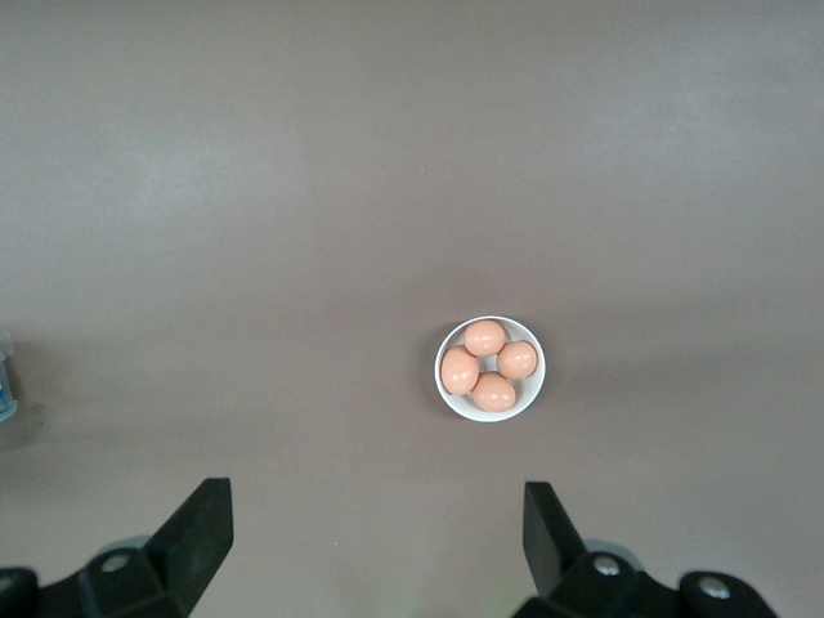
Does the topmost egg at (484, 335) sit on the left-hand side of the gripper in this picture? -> No.
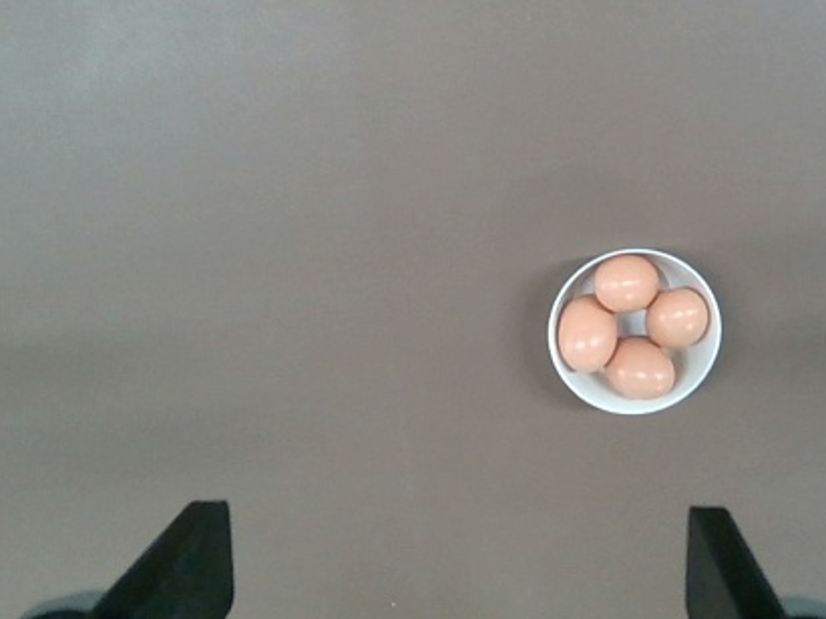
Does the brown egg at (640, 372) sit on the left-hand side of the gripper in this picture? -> No.
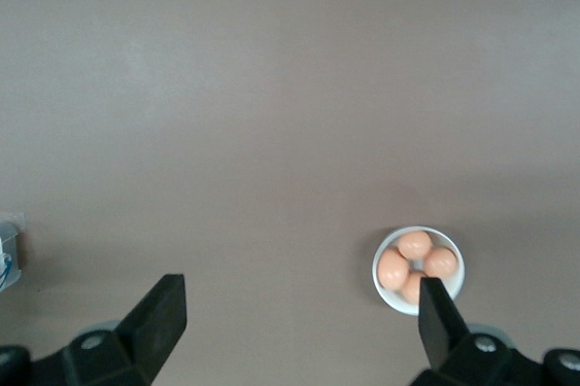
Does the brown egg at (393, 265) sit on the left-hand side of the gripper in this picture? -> No.
